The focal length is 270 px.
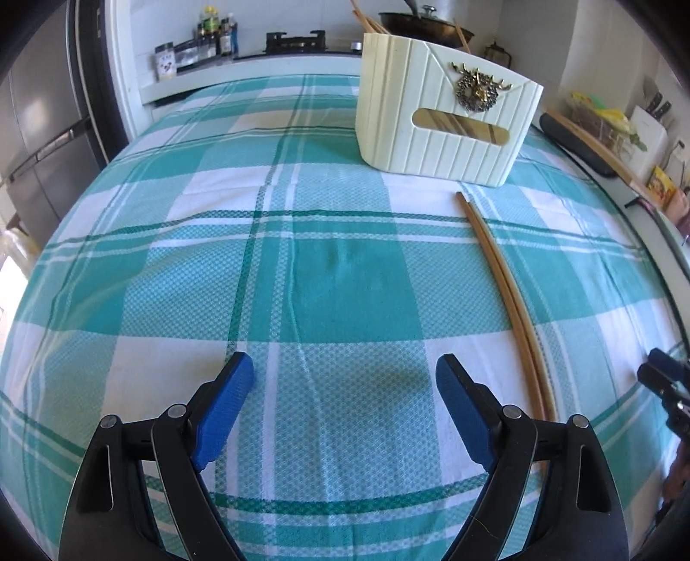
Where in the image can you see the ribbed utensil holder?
[439,125]

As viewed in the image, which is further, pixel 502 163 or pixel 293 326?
pixel 502 163

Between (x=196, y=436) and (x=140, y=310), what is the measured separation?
107 millimetres

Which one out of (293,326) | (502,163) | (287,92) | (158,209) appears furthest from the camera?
(287,92)

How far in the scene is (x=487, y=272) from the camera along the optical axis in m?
0.162

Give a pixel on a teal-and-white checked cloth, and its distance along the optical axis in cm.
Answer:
[302, 242], 16.5 cm

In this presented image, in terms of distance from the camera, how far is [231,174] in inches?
8.27

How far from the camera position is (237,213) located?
0.178 meters

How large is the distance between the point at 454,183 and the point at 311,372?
0.693 feet

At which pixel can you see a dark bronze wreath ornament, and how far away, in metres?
(478, 91), 0.147 metres

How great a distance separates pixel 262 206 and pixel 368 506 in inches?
7.68

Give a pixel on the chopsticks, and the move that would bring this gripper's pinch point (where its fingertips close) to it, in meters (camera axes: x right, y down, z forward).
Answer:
[508,302], offset (0.105, -0.024, 0.014)

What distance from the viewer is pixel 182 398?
0.103 m

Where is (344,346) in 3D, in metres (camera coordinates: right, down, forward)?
(0.001, 0.030, 0.128)

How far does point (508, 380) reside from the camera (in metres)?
0.118

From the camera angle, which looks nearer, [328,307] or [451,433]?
[451,433]

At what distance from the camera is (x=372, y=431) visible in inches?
4.10

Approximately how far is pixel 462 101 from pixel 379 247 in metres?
0.142

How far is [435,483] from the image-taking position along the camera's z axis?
0.292 ft

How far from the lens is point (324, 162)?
0.744 feet

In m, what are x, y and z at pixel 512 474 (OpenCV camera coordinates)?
(0.042, 0.047, 0.044)
